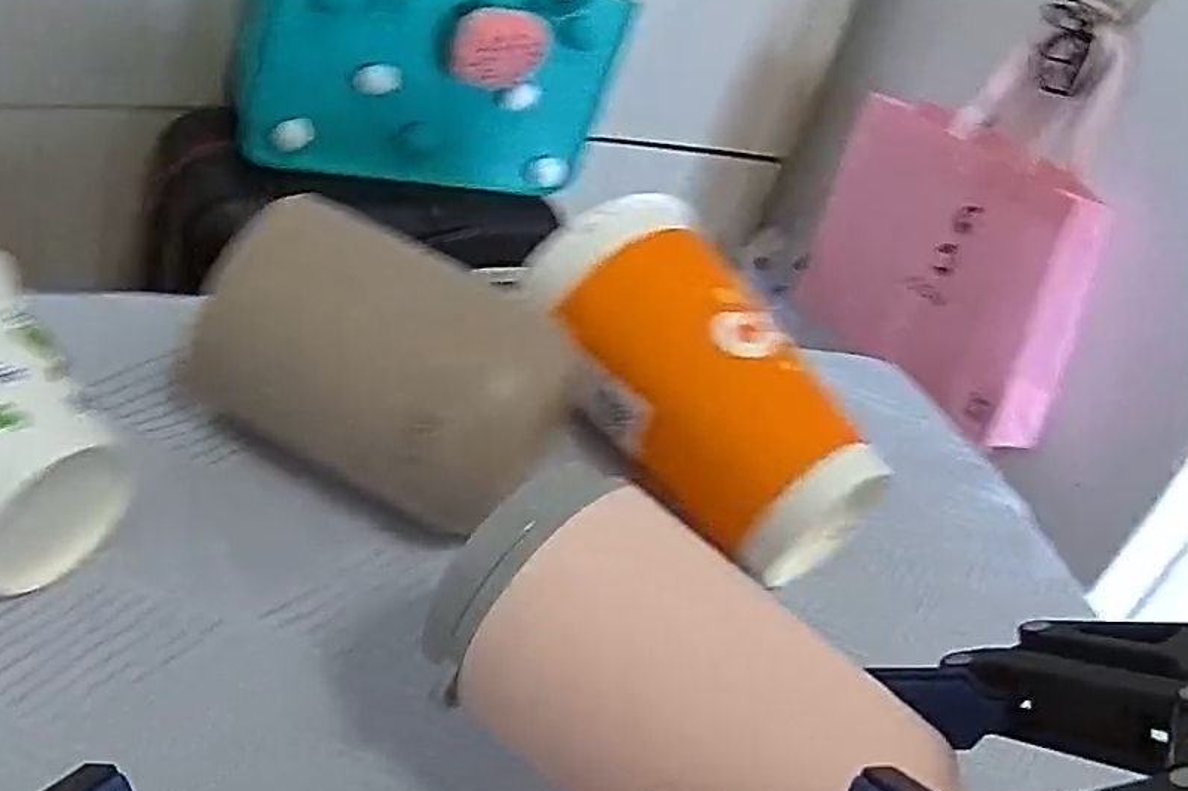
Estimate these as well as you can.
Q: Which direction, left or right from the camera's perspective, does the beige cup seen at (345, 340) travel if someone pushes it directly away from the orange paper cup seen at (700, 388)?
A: left
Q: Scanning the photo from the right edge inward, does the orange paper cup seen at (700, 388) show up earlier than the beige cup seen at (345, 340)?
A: yes
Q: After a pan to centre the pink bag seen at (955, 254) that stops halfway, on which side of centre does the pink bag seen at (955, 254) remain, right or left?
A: right
